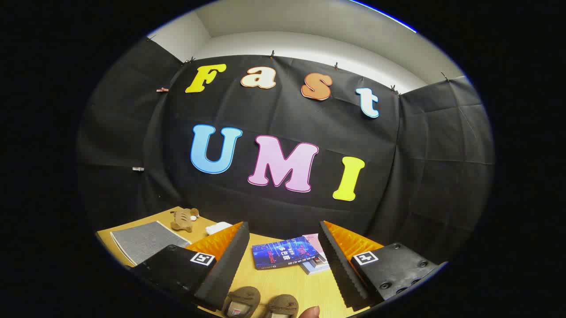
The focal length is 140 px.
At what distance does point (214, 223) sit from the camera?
737 mm

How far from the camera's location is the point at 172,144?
0.775 metres

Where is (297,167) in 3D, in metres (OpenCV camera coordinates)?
(0.056, 0.018, 0.796)

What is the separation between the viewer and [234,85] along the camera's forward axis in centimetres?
77.9

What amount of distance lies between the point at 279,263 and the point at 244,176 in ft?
1.811

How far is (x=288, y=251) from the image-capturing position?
50.2cm

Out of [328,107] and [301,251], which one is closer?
[301,251]

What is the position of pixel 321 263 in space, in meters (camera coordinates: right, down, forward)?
(0.132, 0.437, 0.427)

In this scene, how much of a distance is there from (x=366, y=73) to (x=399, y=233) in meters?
1.438

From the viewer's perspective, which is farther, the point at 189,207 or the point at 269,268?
the point at 189,207

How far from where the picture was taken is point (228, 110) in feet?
2.560

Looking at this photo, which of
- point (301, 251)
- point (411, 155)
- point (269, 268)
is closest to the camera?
point (269, 268)

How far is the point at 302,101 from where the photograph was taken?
79.6 centimetres

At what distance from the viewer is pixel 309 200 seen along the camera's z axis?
79.7 cm

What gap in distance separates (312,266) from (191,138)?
103.2 cm

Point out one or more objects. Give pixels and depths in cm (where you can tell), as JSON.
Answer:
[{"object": "grey mat", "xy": [146, 240]}, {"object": "plush toy", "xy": [183, 219], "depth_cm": 57.7}, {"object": "wooden table", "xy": [287, 282]}]

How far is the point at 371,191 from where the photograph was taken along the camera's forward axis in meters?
0.808

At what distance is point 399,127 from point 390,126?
0.095 meters
